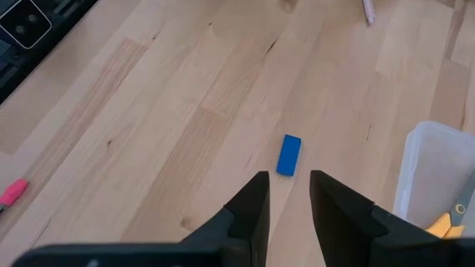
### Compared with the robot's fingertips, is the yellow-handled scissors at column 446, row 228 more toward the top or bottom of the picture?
The yellow-handled scissors at column 446, row 228 is closer to the bottom edge than the robot's fingertips.

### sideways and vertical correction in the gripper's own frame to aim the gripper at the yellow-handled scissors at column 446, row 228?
Go 20.1 cm right and 15.2 cm down.

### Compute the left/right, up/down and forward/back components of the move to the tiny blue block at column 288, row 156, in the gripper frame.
Go 1.5 cm right, 7.5 cm down and 19.7 cm forward.

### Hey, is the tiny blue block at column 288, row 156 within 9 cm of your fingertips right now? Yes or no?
No.

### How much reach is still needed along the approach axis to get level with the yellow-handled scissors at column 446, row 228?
Around 16.1 cm to go.

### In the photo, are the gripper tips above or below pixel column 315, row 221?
In the photo, the gripper tips are above pixel column 315, row 221.

